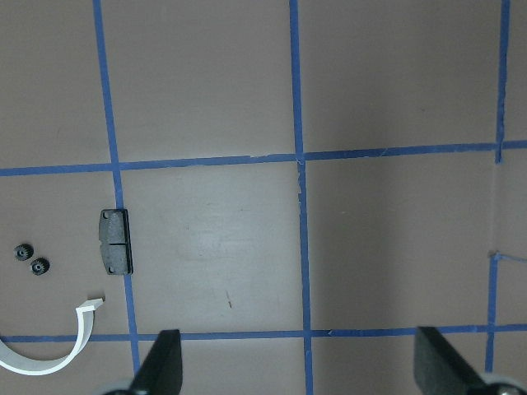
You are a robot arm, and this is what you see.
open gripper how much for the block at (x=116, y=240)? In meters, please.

0.041

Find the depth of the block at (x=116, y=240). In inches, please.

19.8

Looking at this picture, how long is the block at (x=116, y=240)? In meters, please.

0.089

